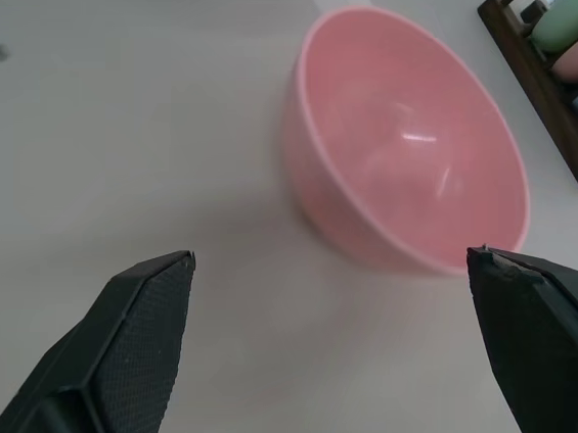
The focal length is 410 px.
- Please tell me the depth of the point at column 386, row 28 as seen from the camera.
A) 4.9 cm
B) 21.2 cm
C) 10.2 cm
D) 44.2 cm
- B) 21.2 cm
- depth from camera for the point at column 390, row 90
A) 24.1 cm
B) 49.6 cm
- A) 24.1 cm
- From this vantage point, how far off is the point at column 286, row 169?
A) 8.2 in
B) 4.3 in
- A) 8.2 in
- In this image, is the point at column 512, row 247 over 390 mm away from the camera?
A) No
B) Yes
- A) No
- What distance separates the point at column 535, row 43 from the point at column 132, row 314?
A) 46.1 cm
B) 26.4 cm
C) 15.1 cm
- A) 46.1 cm
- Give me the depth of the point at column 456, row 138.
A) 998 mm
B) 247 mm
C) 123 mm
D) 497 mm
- B) 247 mm
